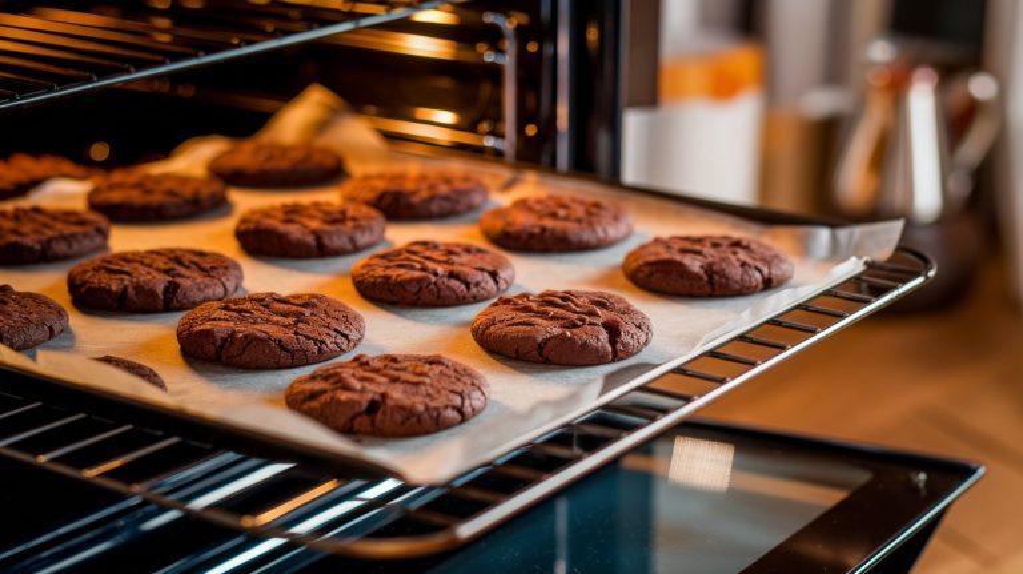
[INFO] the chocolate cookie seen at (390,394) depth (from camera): 28.6 inches
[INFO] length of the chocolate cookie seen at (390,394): 3.0 inches
